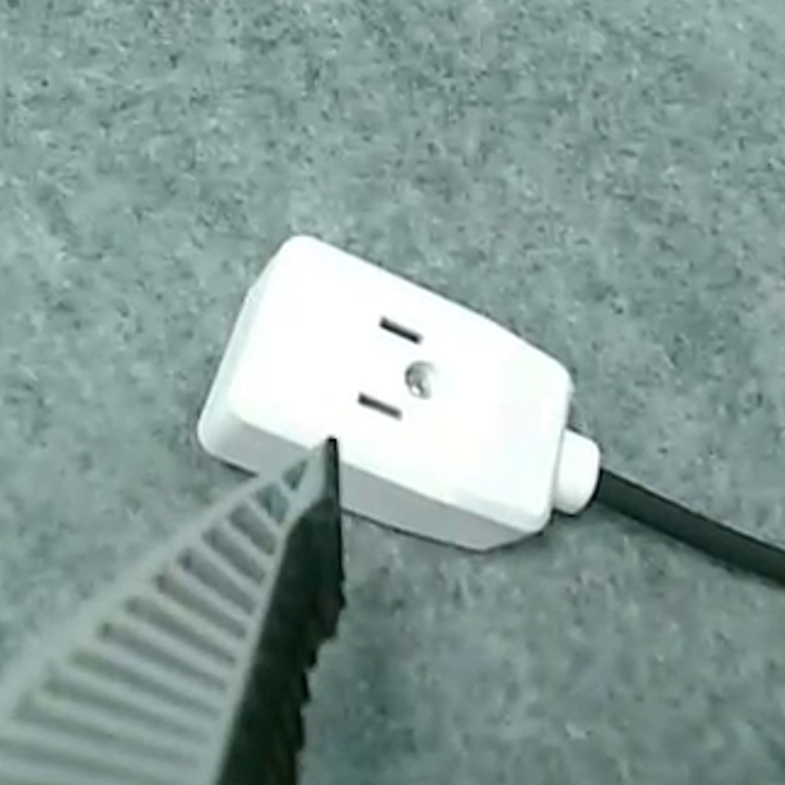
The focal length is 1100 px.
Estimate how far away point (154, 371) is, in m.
0.158
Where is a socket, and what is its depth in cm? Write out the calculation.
Location: (396, 391)
Edges: (233, 335), (593, 479)
Span in the image = √((593 - 233)² + (479 - 335)²) = 388 px
True span ≈ 5.7 cm
Depth = focal length · true span / span in the image = 1100 · 5.7 / 388 = 16.2 cm
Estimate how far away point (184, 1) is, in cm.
18.9
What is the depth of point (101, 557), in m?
0.145
